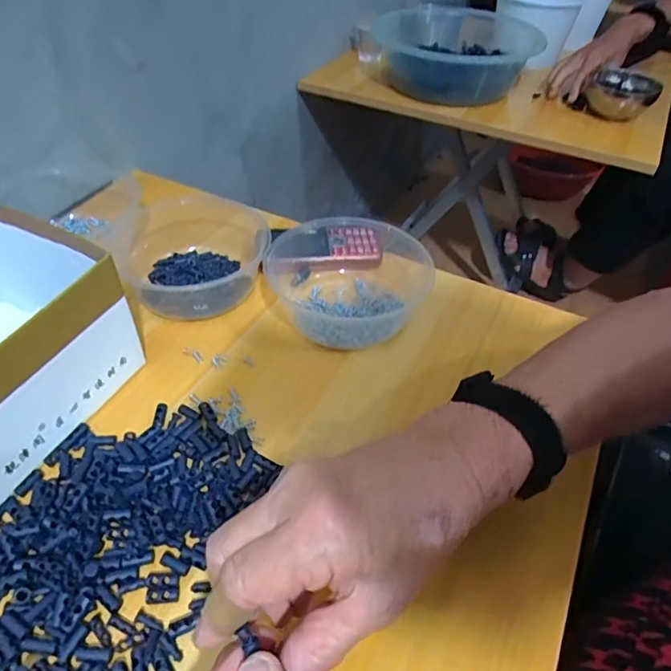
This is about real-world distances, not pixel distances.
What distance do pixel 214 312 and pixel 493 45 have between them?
1000 millimetres

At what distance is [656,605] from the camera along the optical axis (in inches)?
12.01

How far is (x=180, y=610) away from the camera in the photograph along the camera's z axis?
0.30 meters

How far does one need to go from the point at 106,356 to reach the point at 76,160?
1.038ft

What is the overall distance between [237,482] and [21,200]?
401 millimetres

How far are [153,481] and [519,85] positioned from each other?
862mm

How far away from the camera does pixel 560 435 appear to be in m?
0.27

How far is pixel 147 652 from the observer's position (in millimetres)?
278

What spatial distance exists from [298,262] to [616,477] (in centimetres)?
33.5

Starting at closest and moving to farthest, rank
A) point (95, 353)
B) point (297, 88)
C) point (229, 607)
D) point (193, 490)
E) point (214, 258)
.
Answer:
point (229, 607)
point (193, 490)
point (95, 353)
point (214, 258)
point (297, 88)

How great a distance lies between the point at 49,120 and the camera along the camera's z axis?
1.790 ft

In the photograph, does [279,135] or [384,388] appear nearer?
[384,388]

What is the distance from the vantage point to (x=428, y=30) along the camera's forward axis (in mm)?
1090

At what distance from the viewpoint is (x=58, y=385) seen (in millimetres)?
356

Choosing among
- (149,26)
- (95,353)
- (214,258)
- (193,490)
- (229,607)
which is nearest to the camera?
(229,607)

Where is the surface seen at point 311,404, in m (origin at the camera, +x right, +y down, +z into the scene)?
(-0.019, 0.055, 0.407)

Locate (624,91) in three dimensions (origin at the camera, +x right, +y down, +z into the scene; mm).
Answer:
(454, -384, 811)

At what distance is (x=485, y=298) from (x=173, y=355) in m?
0.30

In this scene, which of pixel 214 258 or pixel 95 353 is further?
pixel 214 258

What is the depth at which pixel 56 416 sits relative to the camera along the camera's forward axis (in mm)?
360

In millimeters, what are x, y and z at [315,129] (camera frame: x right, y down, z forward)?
(-42, -435, 1090)

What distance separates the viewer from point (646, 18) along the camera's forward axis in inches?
32.49

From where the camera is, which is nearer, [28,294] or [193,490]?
[193,490]
